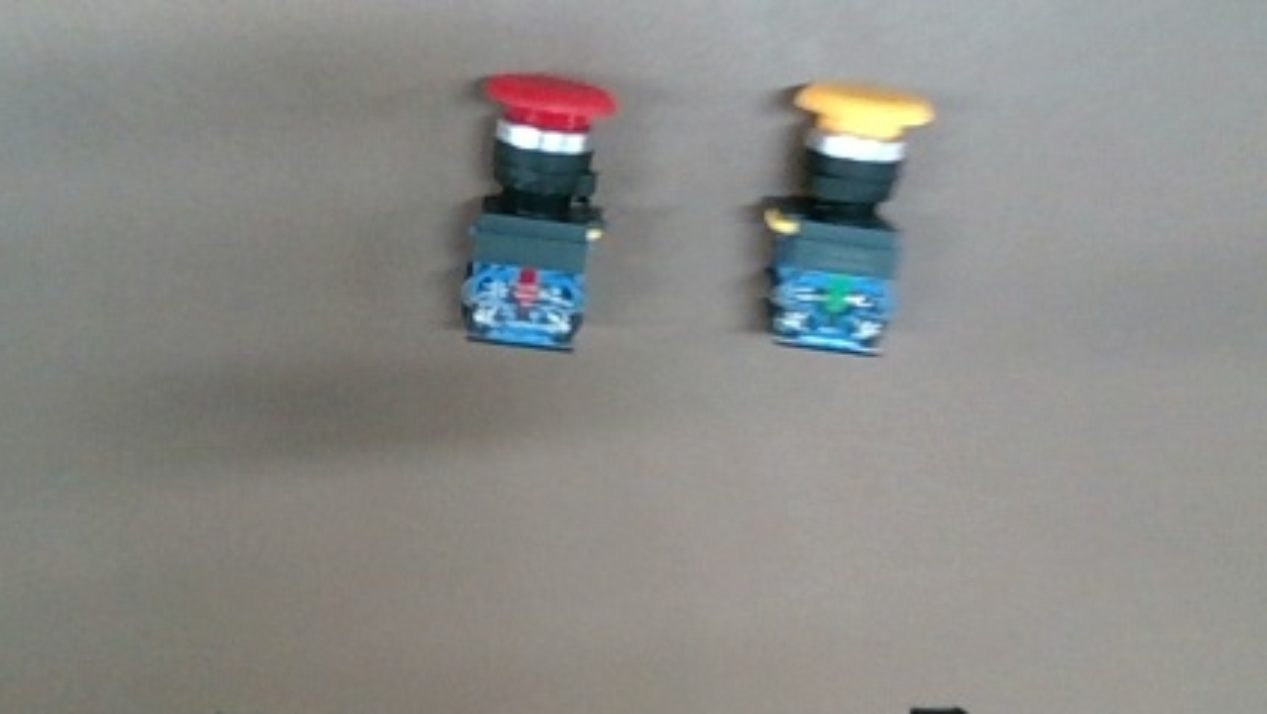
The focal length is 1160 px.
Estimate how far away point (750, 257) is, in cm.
36.9
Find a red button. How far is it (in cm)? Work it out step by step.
Pixel: (551, 102)
Endpoints: (487, 94), (614, 112)
Apparent size = sqrt((614 - 487)^2 + (112 - 94)^2) = 128 px
Physical size: about 3.6 cm
Distance = focal length * physical size / apparent size = 1160 * 3.6 / 128 = 32.6 cm
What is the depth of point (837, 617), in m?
0.403
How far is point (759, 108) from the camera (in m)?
0.356
